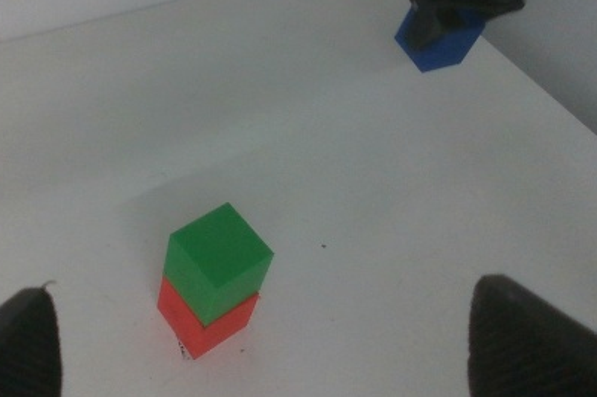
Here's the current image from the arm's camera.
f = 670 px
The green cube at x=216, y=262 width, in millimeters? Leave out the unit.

67

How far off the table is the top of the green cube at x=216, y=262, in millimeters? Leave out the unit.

107

